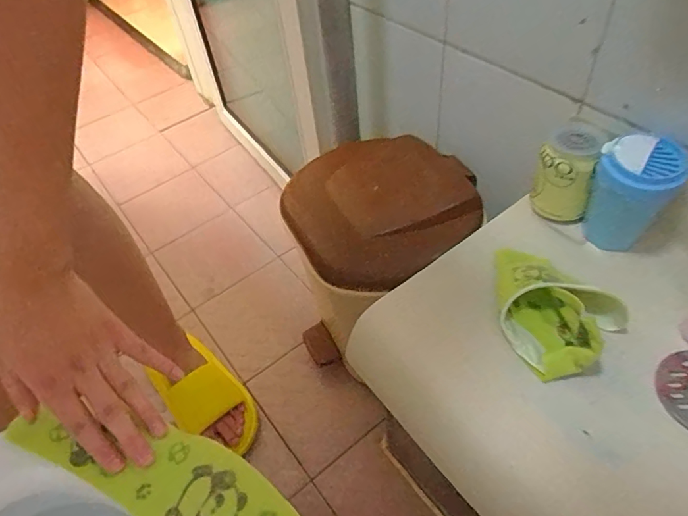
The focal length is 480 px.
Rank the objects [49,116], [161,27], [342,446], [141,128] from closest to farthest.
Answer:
1. [49,116]
2. [342,446]
3. [141,128]
4. [161,27]

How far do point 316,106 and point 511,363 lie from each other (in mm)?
518

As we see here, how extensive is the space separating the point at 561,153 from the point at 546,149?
0.016 metres

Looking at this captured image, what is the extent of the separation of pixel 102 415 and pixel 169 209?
0.881 meters

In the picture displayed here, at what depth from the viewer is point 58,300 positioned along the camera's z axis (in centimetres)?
36.5

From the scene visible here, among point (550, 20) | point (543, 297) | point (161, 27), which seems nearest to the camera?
point (543, 297)

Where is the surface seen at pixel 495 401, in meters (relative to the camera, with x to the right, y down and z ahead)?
(0.130, 0.124, 0.415)

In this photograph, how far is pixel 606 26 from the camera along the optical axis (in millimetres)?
462

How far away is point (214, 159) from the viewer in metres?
1.293

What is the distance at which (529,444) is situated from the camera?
39.2cm

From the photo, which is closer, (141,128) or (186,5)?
(186,5)

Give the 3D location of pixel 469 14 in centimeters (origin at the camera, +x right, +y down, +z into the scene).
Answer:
(15.4, -30.0, 59.4)

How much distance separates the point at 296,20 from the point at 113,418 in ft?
1.841

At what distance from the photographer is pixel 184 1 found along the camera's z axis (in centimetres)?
122.6

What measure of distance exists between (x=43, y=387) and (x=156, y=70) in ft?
4.748

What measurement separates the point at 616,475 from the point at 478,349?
14.1 centimetres

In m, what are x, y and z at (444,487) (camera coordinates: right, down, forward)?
(0.144, 0.328, 0.691)

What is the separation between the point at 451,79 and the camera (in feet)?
2.175

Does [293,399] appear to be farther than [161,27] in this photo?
No

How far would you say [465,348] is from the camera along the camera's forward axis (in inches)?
17.73

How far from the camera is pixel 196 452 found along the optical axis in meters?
0.367

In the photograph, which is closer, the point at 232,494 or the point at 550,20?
the point at 232,494

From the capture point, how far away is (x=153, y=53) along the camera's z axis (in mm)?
1626
